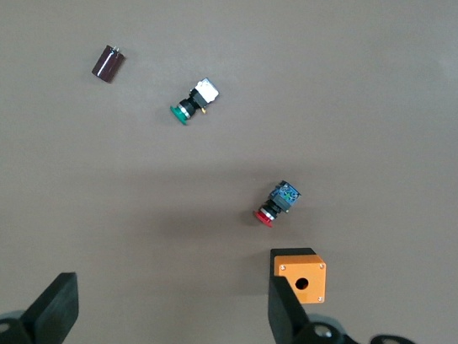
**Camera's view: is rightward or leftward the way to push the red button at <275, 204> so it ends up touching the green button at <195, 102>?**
leftward

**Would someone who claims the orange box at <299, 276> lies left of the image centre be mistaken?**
yes

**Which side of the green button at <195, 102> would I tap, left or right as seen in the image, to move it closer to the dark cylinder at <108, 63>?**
right

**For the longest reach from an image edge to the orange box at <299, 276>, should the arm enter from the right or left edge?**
left

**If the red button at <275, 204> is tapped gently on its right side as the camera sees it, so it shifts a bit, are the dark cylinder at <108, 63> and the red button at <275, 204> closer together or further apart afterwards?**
closer together

